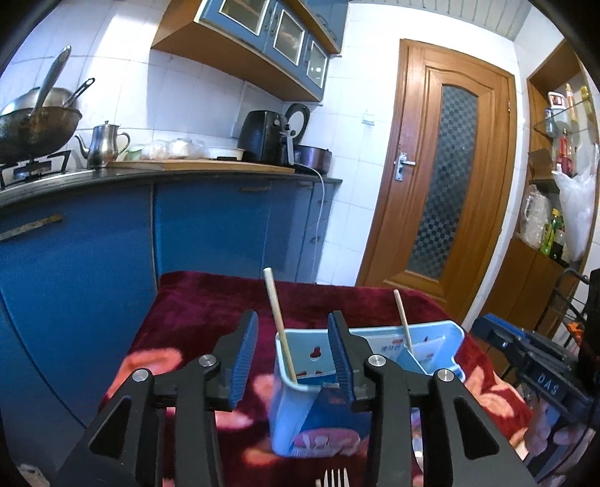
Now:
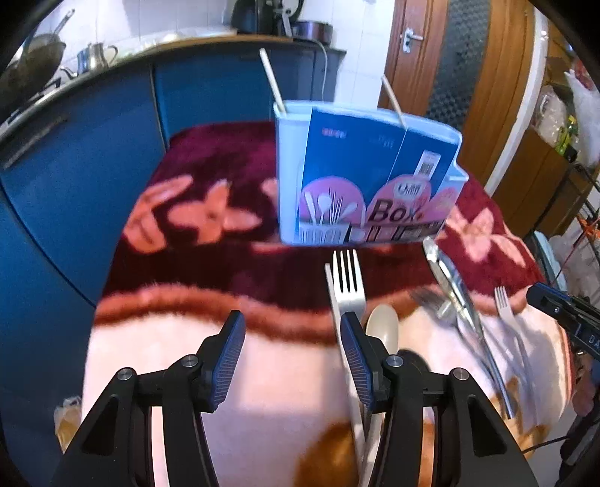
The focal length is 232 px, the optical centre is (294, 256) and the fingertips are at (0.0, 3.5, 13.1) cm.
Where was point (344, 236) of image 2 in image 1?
[336, 452]
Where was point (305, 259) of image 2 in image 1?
[297, 472]
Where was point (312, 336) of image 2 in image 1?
out of view
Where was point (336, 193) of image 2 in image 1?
[333, 435]
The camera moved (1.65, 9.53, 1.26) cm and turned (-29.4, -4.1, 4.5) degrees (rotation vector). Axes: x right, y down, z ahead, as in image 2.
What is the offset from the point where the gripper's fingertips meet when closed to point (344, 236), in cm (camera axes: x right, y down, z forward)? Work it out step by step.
Match in image 1: (336, 452)
Lens distortion: too large to triangulate
Depth: about 20.2 cm
Right of the camera = (x - centre x) * depth / focal length = (344 - 294) * 20.2 / 232 = 4.4 cm
Down from the camera = (y - centre y) * depth / focal length = (236 - 256) * 20.2 / 232 = -1.7 cm
From the fingertips = (right, down, depth) - fingertips = (4.4, -1.7, 20.2) - (0.0, 3.5, 13.1) = (4.4, -5.2, 7.1) cm
Between the fingers? no
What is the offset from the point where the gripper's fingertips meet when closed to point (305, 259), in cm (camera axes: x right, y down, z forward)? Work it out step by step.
Match in image 1: (297, 472)
Lens distortion: too large to triangulate
Depth: about 19.6 cm
Right of the camera = (x - centre x) * depth / focal length = (305 - 294) * 19.6 / 232 = 0.9 cm
Down from the camera = (y - centre y) * depth / focal length = (259 - 256) * 19.6 / 232 = 0.3 cm
From the fingertips = (right, down, depth) - fingertips = (0.9, 0.3, 19.6) - (0.0, 3.5, 13.1) = (0.9, -3.2, 6.5) cm
Between the fingers? no
